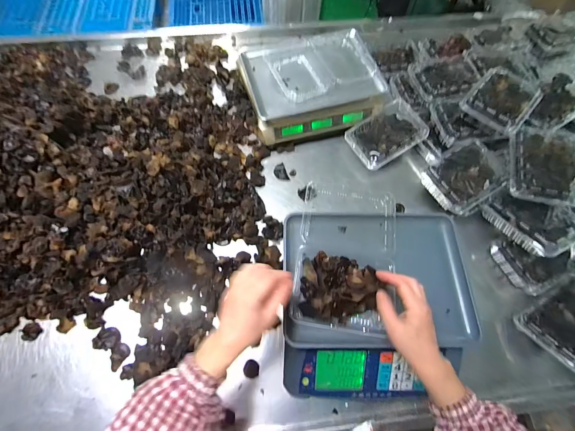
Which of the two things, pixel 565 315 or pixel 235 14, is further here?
pixel 235 14

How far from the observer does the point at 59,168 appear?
661 millimetres

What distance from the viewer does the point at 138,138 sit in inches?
31.00

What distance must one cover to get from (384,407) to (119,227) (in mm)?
645

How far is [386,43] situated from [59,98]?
974mm

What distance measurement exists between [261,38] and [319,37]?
0.841ft

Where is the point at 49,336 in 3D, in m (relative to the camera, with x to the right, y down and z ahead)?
(-0.483, 0.246, 0.601)

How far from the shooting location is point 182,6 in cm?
220.5

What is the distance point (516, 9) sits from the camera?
43.12 inches

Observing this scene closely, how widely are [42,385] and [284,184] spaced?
0.65 metres

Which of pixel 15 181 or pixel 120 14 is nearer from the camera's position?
pixel 15 181

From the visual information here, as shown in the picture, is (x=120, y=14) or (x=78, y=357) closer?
(x=78, y=357)

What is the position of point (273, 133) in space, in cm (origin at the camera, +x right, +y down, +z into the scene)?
(-3.5, -21.2, 76.0)

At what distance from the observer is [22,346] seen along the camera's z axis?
1.945 ft

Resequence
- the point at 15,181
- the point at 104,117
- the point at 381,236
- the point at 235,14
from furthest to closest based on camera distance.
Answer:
the point at 235,14 > the point at 104,117 > the point at 15,181 > the point at 381,236

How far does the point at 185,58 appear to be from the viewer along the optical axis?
3.035 ft

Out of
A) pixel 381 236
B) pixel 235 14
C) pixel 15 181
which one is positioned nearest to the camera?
pixel 381 236

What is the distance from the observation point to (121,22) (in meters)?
2.11

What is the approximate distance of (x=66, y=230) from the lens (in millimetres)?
623

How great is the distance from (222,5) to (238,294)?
2447 millimetres

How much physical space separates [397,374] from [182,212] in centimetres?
54.5

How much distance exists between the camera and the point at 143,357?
1.874 feet

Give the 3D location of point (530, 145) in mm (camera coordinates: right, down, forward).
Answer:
(556, -161, 677)
